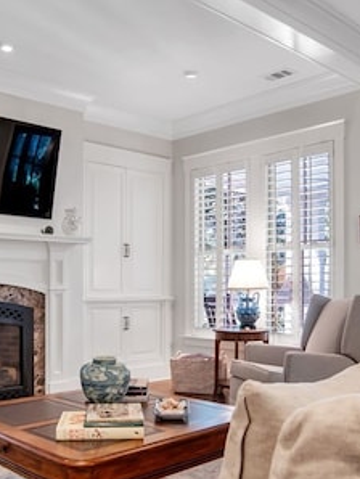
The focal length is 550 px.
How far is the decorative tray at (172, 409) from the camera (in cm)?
236.8
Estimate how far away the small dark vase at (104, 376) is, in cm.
239.3
